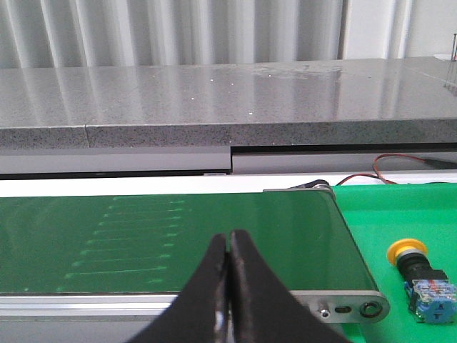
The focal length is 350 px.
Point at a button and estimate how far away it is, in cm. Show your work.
Pixel: (421, 274)
Edges: (407, 239), (443, 323)
Size in the image = √((443 − 407)² + (323 − 239)²) = 91 px
True size ≈ 7.3 cm
Distance from the camera = focal length × true size ÷ size in the image = 350 × 7.3 ÷ 91 = 28.1 cm
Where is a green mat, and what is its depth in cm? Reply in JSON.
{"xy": [407, 214], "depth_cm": 40.2}
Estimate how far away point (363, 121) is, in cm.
48.8
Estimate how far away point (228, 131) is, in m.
0.50
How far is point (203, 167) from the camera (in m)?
0.54
